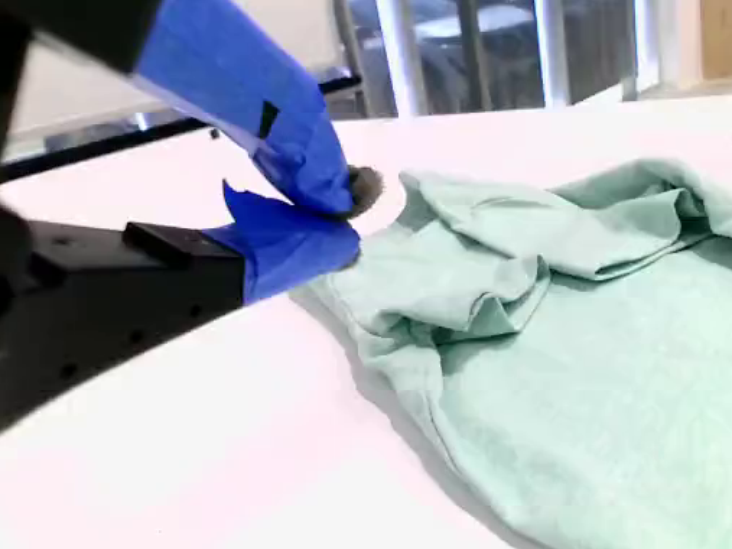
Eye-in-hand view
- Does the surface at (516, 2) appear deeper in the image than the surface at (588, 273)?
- Yes
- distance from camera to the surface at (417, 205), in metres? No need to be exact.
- 0.4 meters
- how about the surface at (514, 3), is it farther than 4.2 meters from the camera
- No
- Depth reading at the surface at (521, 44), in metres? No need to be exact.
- 2.0 meters
